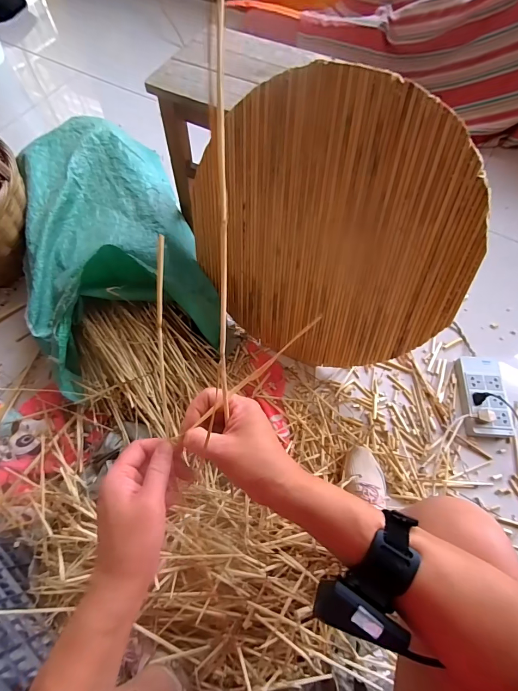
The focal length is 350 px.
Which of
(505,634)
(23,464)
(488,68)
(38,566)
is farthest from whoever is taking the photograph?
(488,68)

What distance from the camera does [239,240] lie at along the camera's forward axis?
759mm

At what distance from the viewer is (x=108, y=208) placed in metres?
0.93

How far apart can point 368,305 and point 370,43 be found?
1.22 meters

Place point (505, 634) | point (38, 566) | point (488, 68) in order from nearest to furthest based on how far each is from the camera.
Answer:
point (505, 634), point (38, 566), point (488, 68)

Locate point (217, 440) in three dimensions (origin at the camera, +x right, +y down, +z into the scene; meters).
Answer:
(-0.036, 0.082, 0.293)

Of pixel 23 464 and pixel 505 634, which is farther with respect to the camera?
pixel 23 464

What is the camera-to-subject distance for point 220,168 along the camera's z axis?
684 mm

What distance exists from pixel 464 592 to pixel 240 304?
0.70 meters

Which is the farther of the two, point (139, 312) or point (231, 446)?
point (139, 312)

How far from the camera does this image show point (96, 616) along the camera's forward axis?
0.812ft

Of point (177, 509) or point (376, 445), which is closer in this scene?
point (177, 509)

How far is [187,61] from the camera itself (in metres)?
0.71

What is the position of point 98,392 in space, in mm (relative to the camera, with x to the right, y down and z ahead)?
(-359, 106, 765)

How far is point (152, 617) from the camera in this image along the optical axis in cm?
56.6

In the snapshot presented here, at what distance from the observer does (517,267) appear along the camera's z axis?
1.02 meters

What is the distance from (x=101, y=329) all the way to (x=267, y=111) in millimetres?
560

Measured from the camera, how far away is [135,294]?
800mm

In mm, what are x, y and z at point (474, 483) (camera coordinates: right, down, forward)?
(490, 316, 785)

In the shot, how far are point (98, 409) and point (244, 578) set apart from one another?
1.535 ft

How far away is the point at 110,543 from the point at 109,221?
2.761ft

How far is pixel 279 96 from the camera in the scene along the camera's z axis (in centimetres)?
58.2

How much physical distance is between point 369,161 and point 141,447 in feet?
1.81
